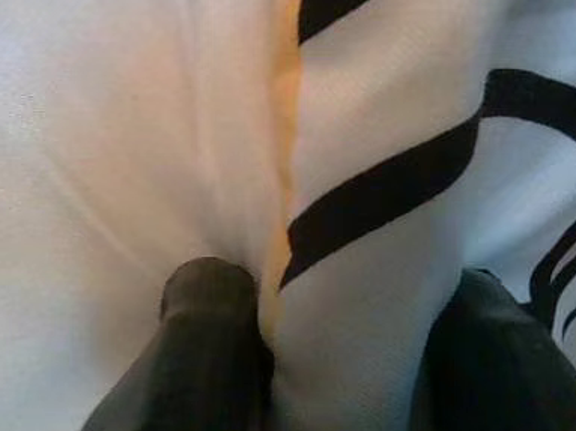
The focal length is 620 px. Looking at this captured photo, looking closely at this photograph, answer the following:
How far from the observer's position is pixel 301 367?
71 millimetres

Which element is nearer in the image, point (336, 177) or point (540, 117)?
point (336, 177)

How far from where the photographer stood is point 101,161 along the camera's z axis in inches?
3.63

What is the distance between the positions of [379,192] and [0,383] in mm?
63

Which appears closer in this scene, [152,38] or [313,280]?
[313,280]

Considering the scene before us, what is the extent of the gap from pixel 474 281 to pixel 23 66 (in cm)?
7.0

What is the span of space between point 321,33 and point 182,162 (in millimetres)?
36

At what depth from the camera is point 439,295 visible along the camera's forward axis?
72 millimetres

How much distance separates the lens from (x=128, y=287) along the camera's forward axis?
95mm

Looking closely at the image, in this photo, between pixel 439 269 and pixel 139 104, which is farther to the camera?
pixel 139 104

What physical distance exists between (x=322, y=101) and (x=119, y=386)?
0.122ft

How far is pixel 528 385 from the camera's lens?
0.063m

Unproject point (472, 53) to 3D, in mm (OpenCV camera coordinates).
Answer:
(18, -16, 61)

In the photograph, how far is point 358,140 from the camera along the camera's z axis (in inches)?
2.44

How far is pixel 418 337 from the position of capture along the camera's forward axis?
71 millimetres

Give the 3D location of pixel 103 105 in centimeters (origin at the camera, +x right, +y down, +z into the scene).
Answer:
(-2.7, -1.6, 9.1)

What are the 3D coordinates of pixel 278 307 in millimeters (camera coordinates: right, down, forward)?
(-1, 11, 69)

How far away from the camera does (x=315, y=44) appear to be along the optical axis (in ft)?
0.202

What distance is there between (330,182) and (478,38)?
21 mm

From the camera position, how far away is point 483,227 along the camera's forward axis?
0.087 meters
